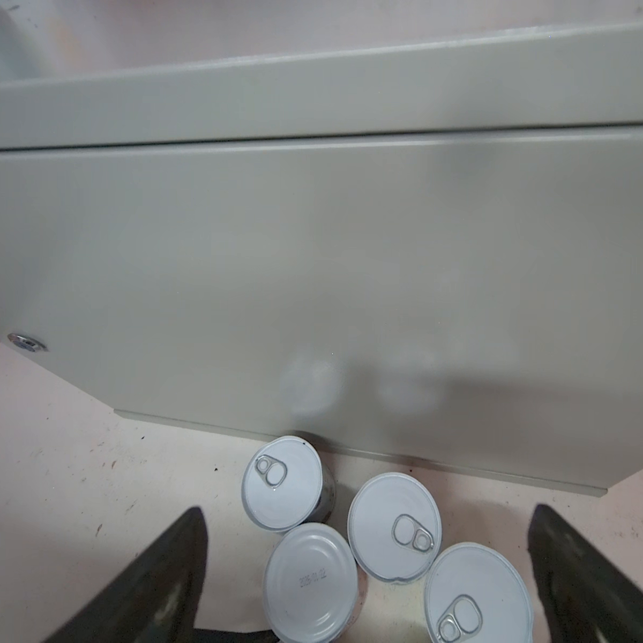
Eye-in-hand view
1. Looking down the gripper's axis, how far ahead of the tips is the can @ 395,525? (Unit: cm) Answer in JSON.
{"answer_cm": 13}
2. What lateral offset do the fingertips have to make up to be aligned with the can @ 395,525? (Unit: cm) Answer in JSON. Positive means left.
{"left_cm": -3}
